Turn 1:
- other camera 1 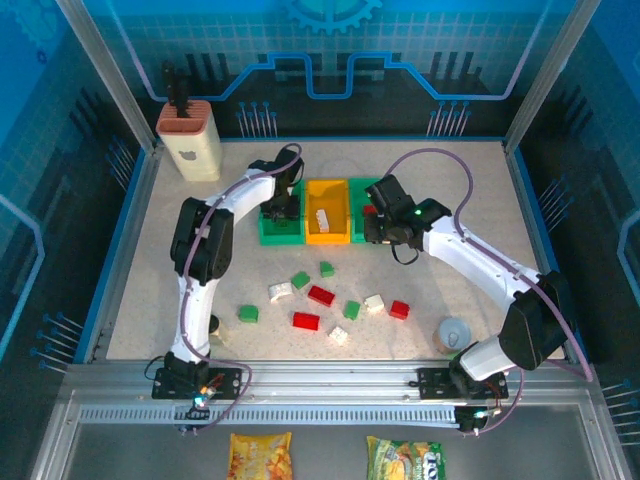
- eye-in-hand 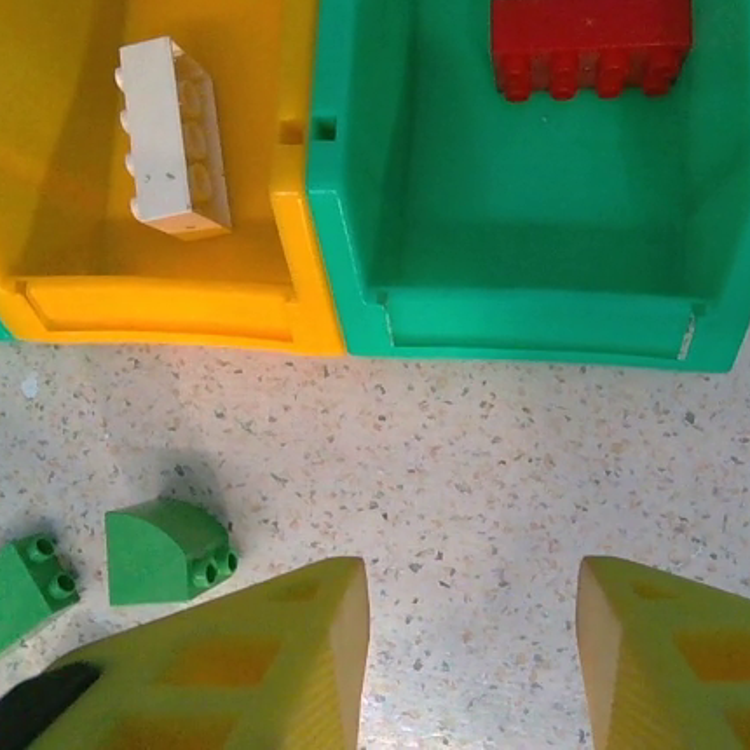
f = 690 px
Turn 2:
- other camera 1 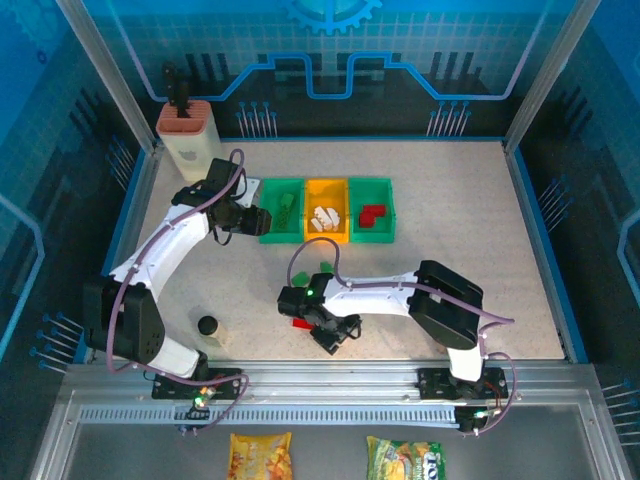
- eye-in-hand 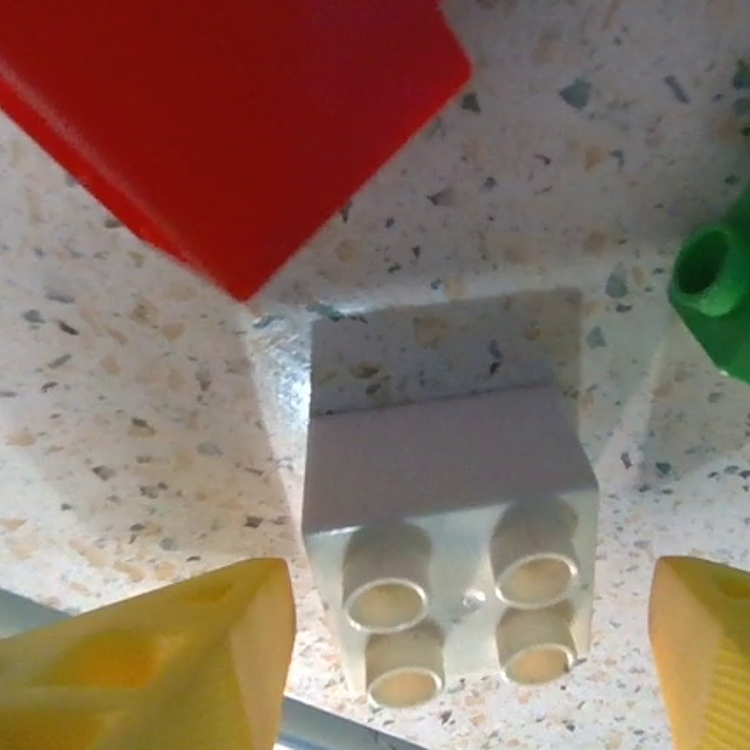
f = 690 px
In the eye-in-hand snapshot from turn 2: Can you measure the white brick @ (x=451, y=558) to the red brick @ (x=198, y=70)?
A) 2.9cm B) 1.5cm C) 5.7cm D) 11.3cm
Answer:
C)
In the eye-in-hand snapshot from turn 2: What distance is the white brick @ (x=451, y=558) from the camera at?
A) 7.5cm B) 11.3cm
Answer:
A)
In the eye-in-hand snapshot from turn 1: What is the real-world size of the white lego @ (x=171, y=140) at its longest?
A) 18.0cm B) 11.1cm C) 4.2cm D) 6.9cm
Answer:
D)
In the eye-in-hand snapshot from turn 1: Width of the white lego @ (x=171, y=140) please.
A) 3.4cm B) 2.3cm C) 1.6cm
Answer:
A)
